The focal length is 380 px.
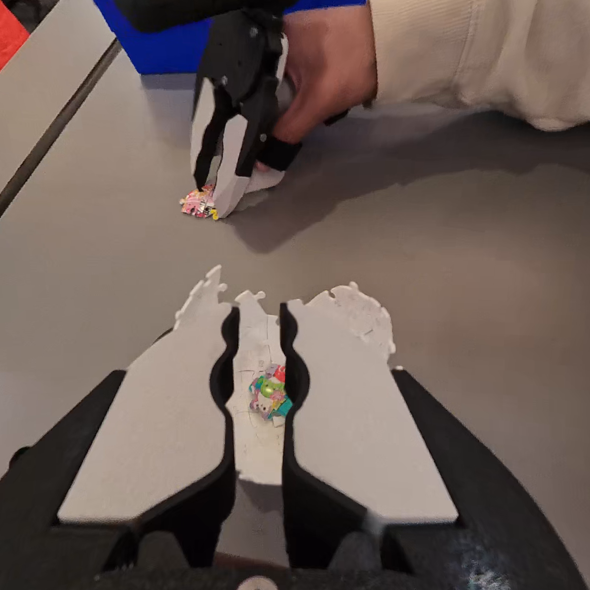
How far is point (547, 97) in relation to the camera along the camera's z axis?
0.313 meters

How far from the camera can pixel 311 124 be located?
12.46 inches

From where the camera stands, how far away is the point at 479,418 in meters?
0.251

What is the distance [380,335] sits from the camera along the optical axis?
222mm

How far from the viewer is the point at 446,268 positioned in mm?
309

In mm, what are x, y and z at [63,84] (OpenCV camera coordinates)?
(-304, -267, 506)

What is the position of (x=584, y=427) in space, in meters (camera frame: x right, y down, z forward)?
(0.175, 0.084, 0.243)

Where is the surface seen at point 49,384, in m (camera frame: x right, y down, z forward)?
(-0.205, 0.076, 0.295)

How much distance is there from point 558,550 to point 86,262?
388mm

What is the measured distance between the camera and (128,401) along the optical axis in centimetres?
8.0

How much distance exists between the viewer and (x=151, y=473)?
64mm

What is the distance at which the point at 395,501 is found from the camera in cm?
6.3

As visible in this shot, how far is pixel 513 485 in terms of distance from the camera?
0.067m
